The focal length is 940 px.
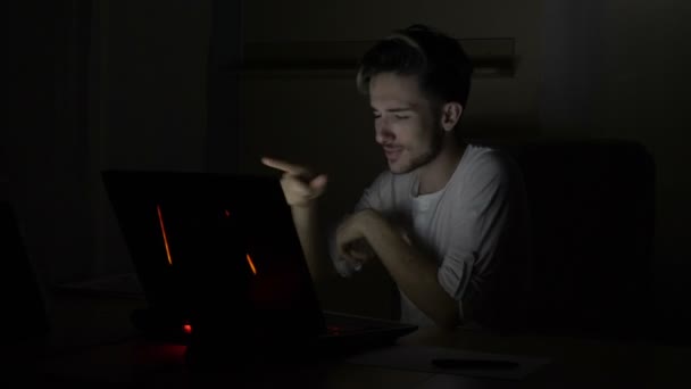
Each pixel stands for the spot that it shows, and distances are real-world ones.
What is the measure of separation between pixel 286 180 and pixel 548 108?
678mm

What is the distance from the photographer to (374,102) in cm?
222

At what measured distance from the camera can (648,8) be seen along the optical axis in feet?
7.03

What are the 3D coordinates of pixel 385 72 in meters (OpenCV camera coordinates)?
(0.10, -0.29, 2.23)

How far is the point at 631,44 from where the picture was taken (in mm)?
2160

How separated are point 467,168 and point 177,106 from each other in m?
1.13

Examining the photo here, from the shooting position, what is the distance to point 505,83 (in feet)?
7.49

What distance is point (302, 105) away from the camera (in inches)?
102

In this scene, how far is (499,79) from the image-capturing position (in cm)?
229

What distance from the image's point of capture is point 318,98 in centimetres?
256

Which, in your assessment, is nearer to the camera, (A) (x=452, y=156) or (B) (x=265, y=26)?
(A) (x=452, y=156)

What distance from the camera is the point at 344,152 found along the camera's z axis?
252cm

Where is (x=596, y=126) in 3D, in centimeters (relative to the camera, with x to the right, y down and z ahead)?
(58, -16, 218)

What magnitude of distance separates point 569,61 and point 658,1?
0.23m

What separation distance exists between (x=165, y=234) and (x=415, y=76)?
95cm

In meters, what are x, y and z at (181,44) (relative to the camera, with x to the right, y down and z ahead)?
(-0.50, -0.46, 2.87)

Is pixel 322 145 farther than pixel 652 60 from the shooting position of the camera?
Yes

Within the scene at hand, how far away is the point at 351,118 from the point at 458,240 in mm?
591

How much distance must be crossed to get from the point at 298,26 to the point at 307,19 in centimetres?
3

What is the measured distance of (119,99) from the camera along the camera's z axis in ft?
9.04
